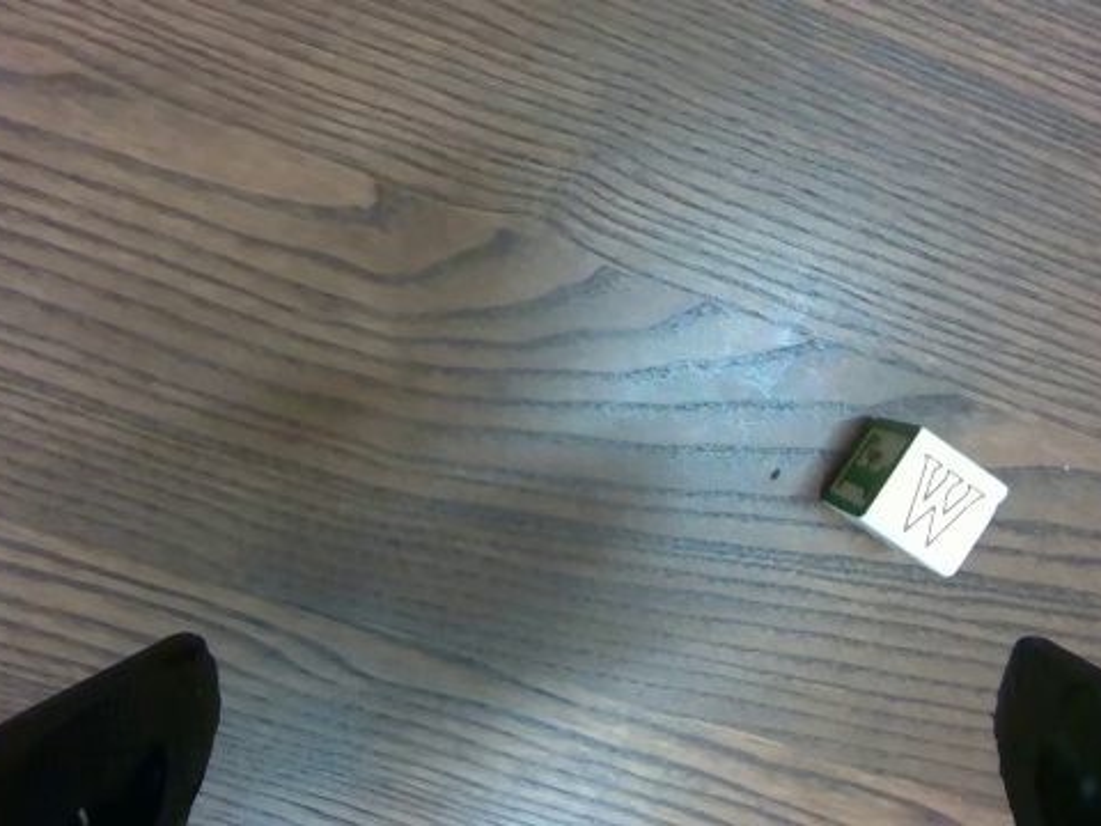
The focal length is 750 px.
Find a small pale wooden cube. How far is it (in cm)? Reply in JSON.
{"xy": [918, 494], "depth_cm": 19.5}
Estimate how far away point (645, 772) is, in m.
0.23
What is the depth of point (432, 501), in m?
0.21
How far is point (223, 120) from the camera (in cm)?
20.2
